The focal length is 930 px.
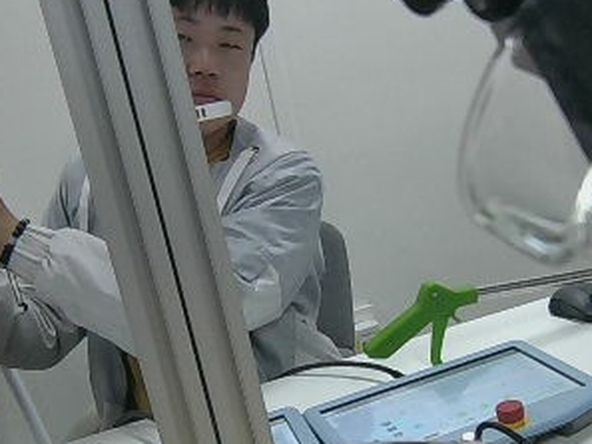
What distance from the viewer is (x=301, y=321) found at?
130.3cm

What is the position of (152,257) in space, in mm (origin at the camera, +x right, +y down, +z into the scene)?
(-76, 19, 499)

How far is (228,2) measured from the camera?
1.27 meters

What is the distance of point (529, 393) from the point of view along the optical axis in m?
0.99

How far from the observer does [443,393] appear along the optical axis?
104.5 cm

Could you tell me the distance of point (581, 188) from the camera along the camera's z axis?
13.8cm

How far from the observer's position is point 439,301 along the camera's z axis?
3.788ft

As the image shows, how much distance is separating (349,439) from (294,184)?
1.381ft

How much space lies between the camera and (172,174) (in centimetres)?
49.7

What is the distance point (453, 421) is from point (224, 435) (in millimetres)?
503

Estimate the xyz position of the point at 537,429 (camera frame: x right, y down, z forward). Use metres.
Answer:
(0.243, 0.208, 0.905)

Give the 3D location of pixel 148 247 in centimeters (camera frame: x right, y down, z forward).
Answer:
(-7.8, 1.4, 49.7)

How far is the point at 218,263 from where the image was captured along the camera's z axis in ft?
1.67

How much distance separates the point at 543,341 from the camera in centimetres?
121.3

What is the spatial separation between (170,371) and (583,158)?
0.40 m
